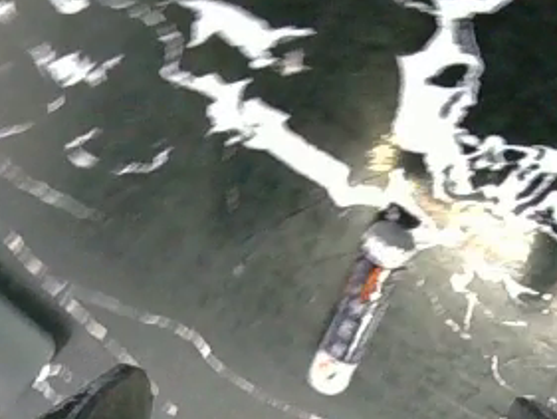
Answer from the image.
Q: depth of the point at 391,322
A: 17.1 centimeters.
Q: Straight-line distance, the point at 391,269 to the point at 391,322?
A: 1.4 centimeters.
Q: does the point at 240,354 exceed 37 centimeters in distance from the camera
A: No.
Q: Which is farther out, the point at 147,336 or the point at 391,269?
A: The point at 147,336.
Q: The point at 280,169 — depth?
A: 16.3 centimeters.
